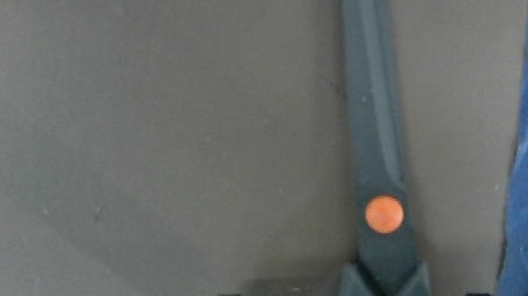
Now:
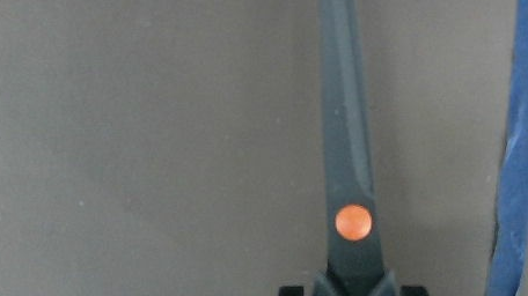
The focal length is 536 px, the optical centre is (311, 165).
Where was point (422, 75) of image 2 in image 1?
[425, 73]
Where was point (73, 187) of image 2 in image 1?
[36, 193]
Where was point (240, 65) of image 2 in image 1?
[224, 59]
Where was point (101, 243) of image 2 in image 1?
[67, 255]
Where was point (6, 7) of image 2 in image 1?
out of view
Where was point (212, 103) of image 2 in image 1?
[192, 101]
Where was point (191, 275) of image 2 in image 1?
[168, 292]
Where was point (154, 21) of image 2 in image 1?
[128, 9]
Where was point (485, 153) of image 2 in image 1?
[494, 159]
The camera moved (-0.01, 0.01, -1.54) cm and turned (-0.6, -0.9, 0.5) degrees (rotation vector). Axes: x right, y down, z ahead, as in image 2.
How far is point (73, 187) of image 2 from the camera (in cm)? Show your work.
Match in image 1: (36, 193)
Lens distortion: small
Without the rotation = (36, 193) rotated by (0.6, 0.9, -0.5) degrees = (47, 190)
Disparity in x = 47 − 73 = -26 px
Pixels from centre = 47 − 311 = -264 px
Depth = (focal length × move right − pixels from centre × move ahead) / disparity = (536 × (-0.01) − (-264) × (-1.54)) / (-26) = (-5.36 − 406.56) / (-26) = -411.92 / (-26) = 15.8 cm
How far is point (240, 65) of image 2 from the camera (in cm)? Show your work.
Match in image 1: (224, 59)
Lens distortion: small
Without the rotation = (224, 59) rotated by (0.6, 0.9, -0.5) degrees = (232, 54)
Disparity in y = 54 − 65 = -11 px
Pixels from centre = 54 − 165 = -111 px
Depth = (focal length × move down − pixels from centre × move ahead) / disparity = (536 × 0.01 − (-111) × (-1.54)) / (-11) = (5.36 − 170.94) / (-11) = -165.58 / (-11) = 15.1 cm
